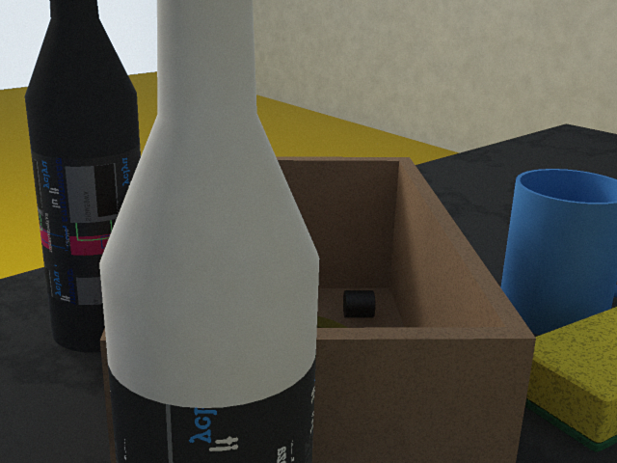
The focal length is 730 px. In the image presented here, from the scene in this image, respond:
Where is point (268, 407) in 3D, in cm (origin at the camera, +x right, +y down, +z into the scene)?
(-1.3, 5.8, 24.3)

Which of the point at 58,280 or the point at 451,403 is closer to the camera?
the point at 451,403

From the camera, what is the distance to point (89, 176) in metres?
0.494

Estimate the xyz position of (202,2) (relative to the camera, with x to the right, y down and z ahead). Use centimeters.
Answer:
(-3.0, -6.6, 21.1)

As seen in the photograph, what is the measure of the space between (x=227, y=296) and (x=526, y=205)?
15.77 inches

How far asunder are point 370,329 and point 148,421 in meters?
0.134

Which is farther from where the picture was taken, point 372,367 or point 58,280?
point 58,280

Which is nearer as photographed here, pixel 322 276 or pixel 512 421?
pixel 512 421

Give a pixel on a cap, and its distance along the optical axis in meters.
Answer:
[359, 304], 0.588 meters

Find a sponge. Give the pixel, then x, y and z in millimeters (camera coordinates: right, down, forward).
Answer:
(609, 376), at (188, 90, 464)

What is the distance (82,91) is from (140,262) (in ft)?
0.939

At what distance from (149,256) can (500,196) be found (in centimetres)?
74.1

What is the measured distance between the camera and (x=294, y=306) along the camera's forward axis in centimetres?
23.7

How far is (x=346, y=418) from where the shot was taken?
1.159ft

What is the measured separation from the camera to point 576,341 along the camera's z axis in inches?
19.80

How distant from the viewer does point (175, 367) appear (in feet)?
0.753

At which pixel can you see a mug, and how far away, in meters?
(573,246), 0.557 meters

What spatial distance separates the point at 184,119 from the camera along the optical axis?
0.223 metres

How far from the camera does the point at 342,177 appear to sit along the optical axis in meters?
0.612

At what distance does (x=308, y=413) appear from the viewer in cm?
26.5
